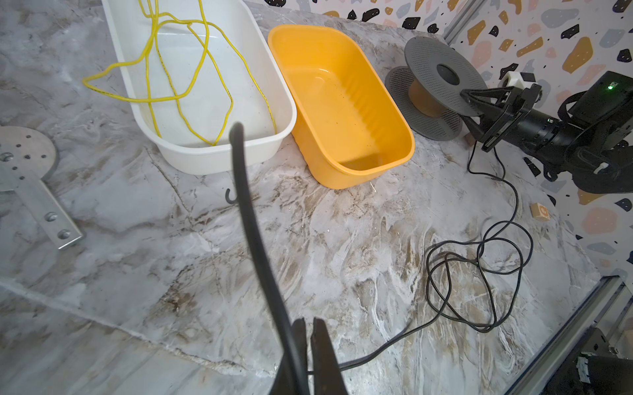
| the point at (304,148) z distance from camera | 0.305 m. |
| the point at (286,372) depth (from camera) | 0.067 m. |
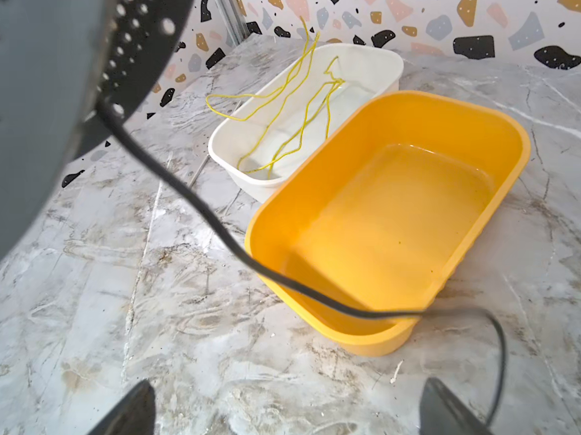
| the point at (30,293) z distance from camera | 0.456 m. |
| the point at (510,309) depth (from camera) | 0.265 m. |
